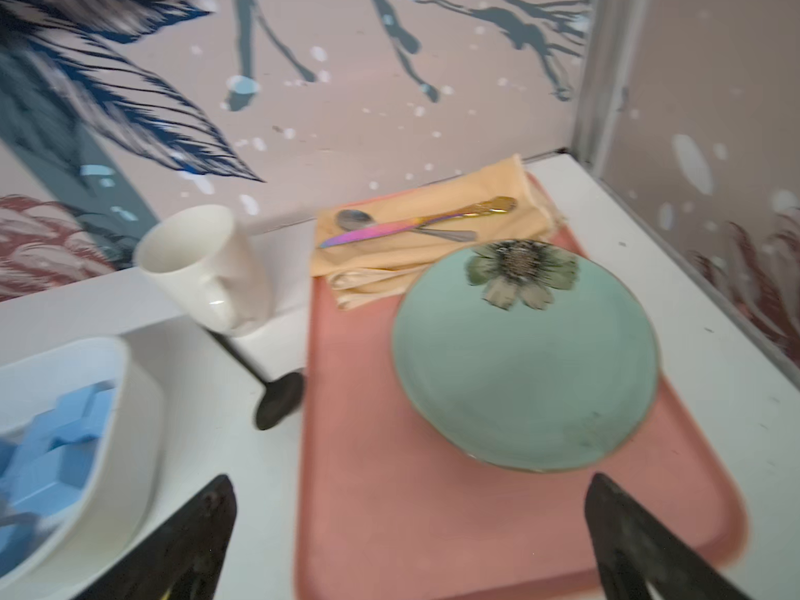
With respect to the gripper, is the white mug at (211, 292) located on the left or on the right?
left
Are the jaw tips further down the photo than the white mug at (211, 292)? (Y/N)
Y
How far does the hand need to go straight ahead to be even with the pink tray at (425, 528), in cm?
7.5cm
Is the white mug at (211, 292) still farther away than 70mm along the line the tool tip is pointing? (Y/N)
Y
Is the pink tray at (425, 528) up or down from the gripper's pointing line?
down
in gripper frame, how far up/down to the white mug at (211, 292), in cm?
down: 2.9cm
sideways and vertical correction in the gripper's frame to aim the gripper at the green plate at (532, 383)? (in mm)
right: 91mm, then down: 88mm
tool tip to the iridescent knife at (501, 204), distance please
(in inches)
13.9in
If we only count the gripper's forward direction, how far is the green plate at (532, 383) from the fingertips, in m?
0.147m
